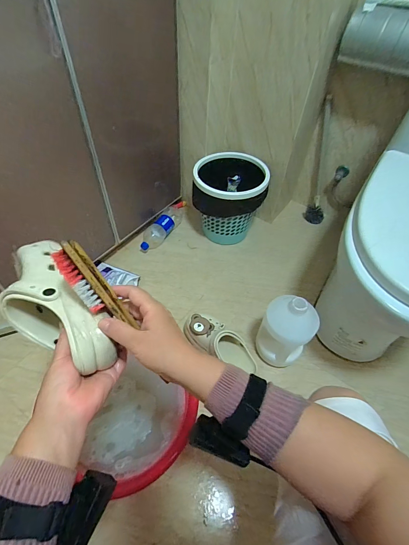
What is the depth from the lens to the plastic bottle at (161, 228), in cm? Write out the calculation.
Opposite edges: (182, 207), (140, 251)
Real size across the view ≈ 24.9 cm
Size in the image = √((182 - 140)² + (251 - 207)²) = 61 px
Focal length ≈ 280 px
Distance from the camera = focal length · real size / size in the image = 280 · 24.9 / 61 = 114.3 cm
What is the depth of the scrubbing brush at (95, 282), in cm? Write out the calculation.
Opposite edges: (69, 241), (135, 328)
Real size across the view ≈ 13.5 cm
Size in the image = √((135 - 69)² + (328 - 241)²) = 109 px
Distance from the camera = focal length · real size / size in the image = 280 · 13.5 / 109 = 34.7 cm
